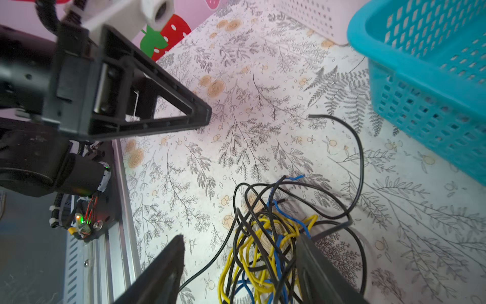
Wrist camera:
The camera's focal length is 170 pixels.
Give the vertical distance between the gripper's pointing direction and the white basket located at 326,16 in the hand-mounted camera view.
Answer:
up 135 millimetres
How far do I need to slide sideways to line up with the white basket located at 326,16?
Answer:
right 125 millimetres
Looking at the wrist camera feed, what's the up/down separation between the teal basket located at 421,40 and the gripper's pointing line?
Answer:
up 102 millimetres
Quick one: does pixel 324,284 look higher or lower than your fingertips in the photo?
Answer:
lower
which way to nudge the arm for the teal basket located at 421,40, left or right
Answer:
right
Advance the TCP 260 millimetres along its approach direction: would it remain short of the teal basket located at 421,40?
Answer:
no
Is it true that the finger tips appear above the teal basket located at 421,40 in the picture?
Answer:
no
